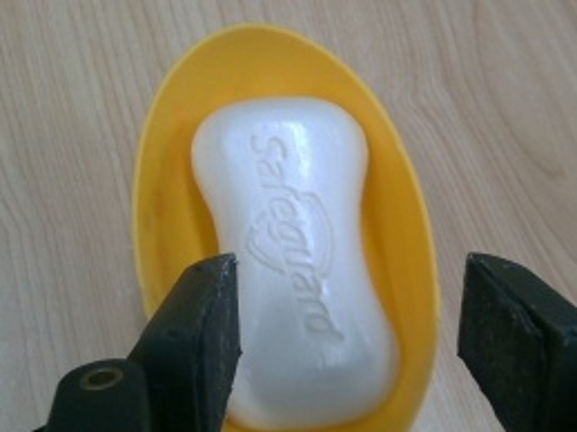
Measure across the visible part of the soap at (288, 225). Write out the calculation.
Real size ~ 8.8 cm
Edges: (270, 98), (318, 426)
Size in pixels = sqrt((318 - 270)**2 + (426 - 98)**2) = 331 px
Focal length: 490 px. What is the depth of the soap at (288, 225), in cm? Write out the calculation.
Depth = focal length * real size / size in pixels = 490 * 8.8 / 331 = 13.0 cm
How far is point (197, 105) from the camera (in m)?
0.144
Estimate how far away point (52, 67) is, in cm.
19.3
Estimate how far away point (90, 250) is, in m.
0.174
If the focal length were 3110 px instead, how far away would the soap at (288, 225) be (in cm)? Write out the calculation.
Depth = focal length * real size / size in pixels = 3110 * 8.8 / 331 = 82.7 cm
